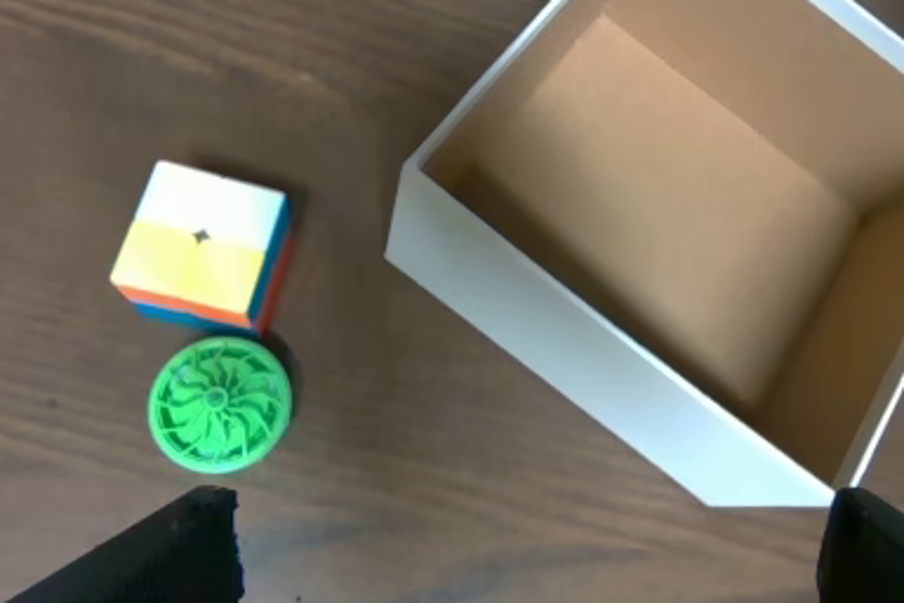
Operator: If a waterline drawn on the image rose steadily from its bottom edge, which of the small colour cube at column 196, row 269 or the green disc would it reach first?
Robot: the green disc
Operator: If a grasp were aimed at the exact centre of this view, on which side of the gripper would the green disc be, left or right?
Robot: left
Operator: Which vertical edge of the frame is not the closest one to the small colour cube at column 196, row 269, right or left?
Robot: right
